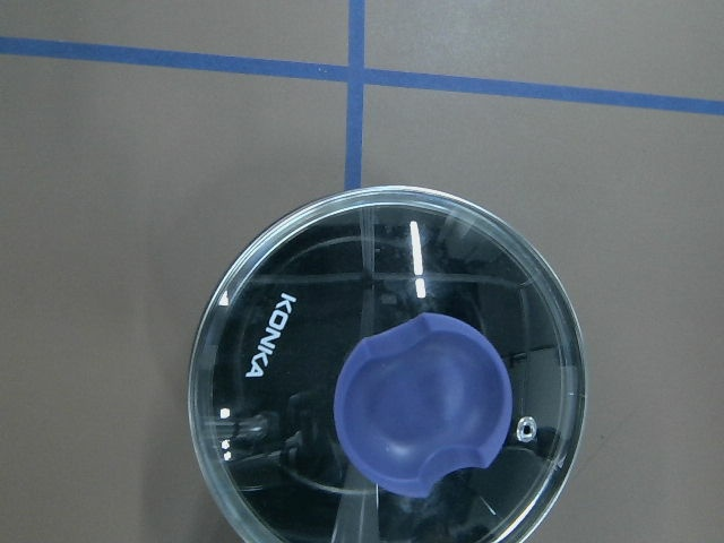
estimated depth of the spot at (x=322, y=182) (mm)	319
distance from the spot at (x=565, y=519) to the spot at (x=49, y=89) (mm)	403
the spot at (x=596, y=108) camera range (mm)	348
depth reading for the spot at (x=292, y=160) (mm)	317
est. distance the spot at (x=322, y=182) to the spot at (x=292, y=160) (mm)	23
